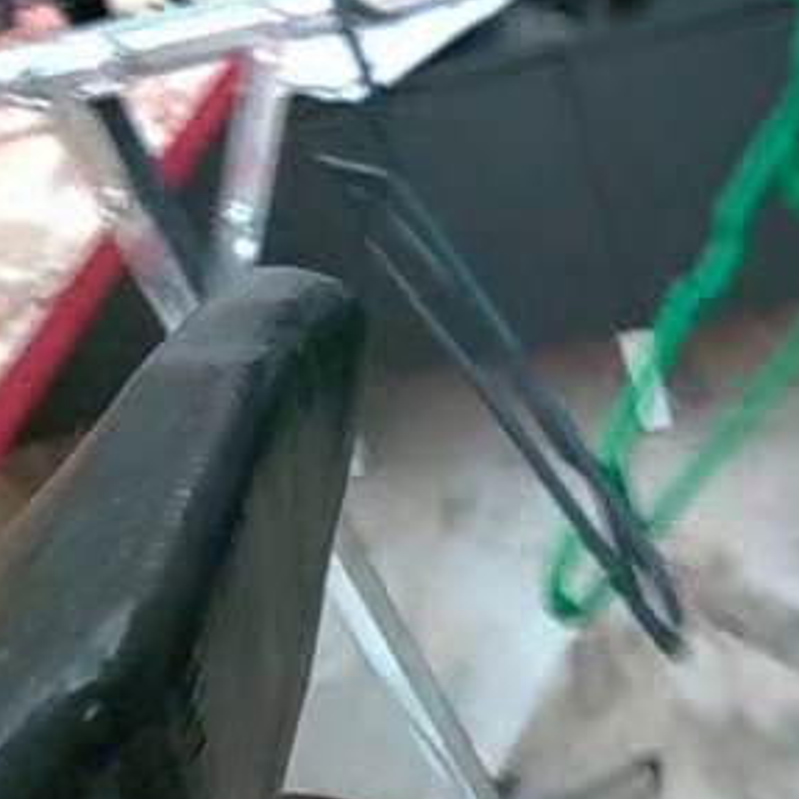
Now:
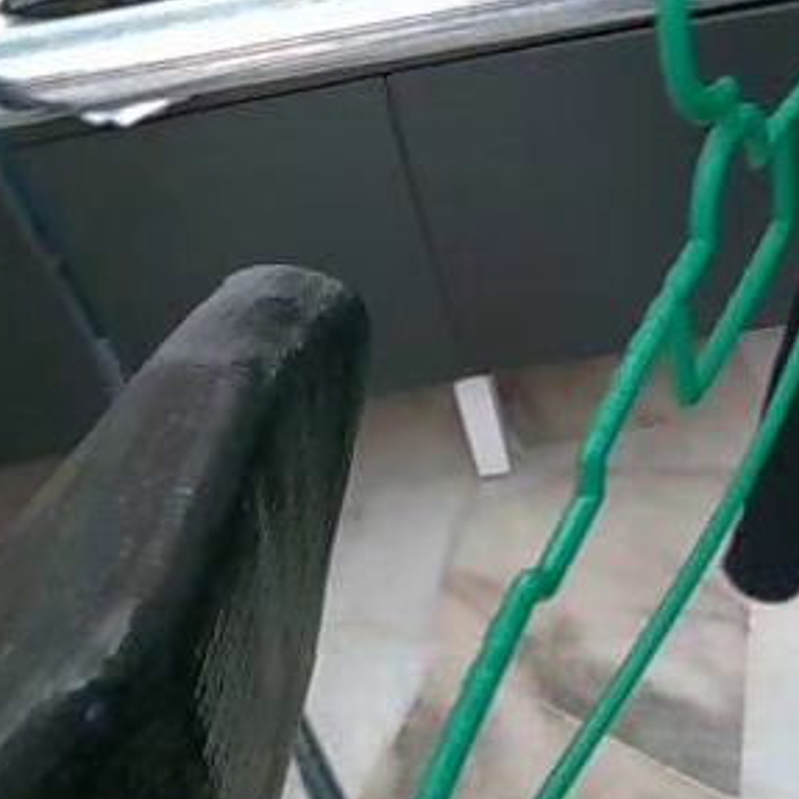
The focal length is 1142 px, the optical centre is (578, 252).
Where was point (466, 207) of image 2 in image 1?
[634, 174]
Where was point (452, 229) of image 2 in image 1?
[622, 194]
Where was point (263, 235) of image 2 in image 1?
[459, 200]
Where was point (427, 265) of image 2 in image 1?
[600, 227]
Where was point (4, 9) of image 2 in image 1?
hidden
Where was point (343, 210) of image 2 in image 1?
[528, 177]
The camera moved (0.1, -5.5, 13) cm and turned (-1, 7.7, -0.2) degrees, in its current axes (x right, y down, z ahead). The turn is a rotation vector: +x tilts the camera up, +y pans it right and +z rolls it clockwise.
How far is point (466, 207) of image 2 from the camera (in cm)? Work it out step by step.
In image 1: (634, 174)
Lens distortion: small
Without the rotation = (634, 174) rotated by (1, -7.7, 0.2) degrees = (481, 154)
Parallax in y = 154 - 207 = -53 px
Pixels from centre = 154 - 252 = -98 px
Depth = (focal length * move down - pixels from centre * move ahead) / parallax = (1142 * (-5.5) - (-98) * 13) / (-53) = (-6281 - (-1274)) / (-53) = -5007 / (-53) = 94.5 cm
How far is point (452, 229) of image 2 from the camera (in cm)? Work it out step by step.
In image 1: (622, 194)
Lens distortion: small
Without the rotation = (622, 194) rotated by (1, -7.7, 0.2) degrees = (468, 174)
Parallax in y = 174 - 229 = -55 px
Pixels from centre = 174 - 252 = -78 px
Depth = (focal length * move down - pixels from centre * move ahead) / parallax = (1142 * (-5.5) - (-78) * 13) / (-55) = (-6281 - (-1014)) / (-55) = -5267 / (-55) = 95.8 cm
